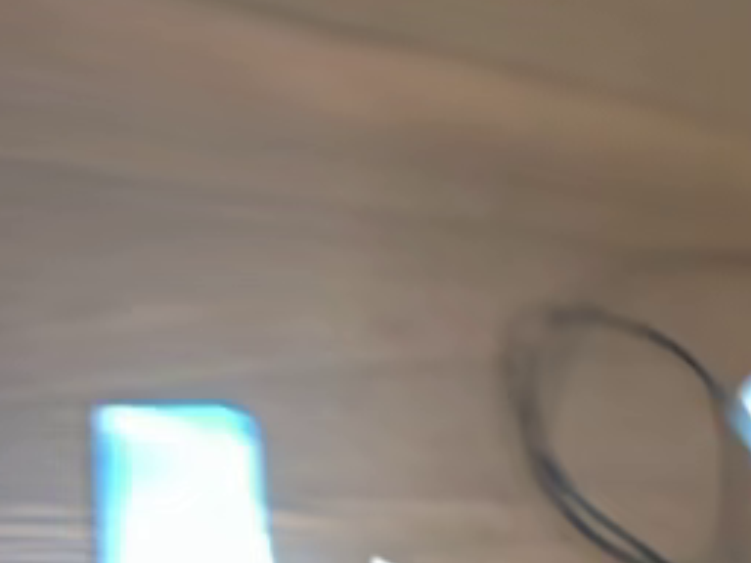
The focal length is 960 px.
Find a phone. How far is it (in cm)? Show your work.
Position in the image: (186, 538)
Endpoints: (98, 562), (271, 558)
Apparent size = √((271 − 98)² + (562 − 558)²) = 173 px
Real size ≈ 8.6 cm
Distance from the camera = focal length × real size ÷ apparent size = 960 × 8.6 ÷ 173 = 47.7 cm
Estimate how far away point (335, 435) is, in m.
0.568
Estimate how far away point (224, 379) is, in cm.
55.1
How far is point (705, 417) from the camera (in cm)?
72.5
